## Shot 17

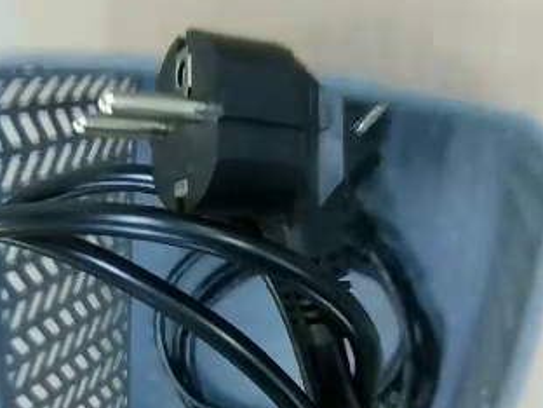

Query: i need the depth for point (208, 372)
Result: Somewhere near 372mm.
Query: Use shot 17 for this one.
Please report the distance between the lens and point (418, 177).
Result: That's 306mm.
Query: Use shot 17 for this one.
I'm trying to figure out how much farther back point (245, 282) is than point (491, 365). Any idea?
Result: It's 121mm deeper.
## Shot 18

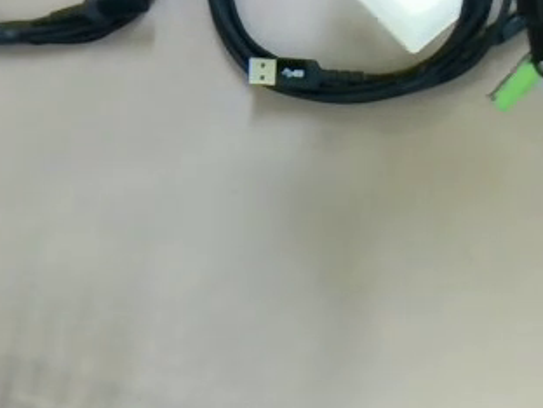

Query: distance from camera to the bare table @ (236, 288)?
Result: It's roughly 312mm from the lens.
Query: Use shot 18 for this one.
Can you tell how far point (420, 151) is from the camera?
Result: It's 316mm away.
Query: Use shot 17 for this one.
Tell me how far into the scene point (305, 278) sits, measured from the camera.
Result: About 121mm.
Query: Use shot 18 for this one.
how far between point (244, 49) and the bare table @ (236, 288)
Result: Somewhere around 121mm.
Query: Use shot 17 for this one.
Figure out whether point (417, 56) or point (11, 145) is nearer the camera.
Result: Point (11, 145) is closer.
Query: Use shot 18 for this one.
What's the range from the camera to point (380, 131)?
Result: 319mm, roughly.
